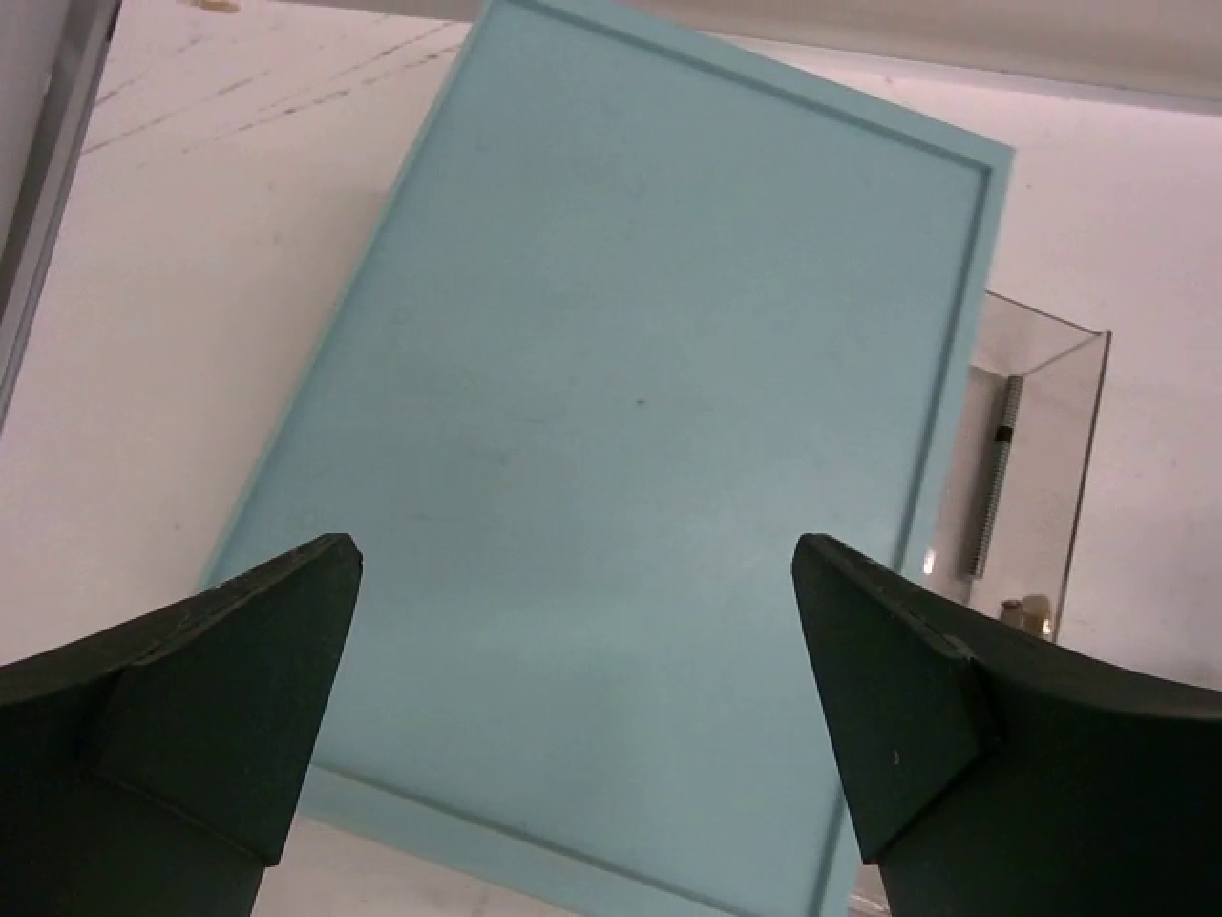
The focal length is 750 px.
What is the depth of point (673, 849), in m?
0.235
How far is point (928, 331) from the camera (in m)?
0.290
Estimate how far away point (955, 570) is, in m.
0.432
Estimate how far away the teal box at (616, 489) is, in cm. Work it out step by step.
Real size ≈ 32.1 cm
Edges: (479, 876), (769, 61)
Apparent size = √((769 - 479)² + (876 - 61)²) = 865 px
Distance = focal length × real size / apparent size = 750 × 32.1 / 865 = 27.8 cm
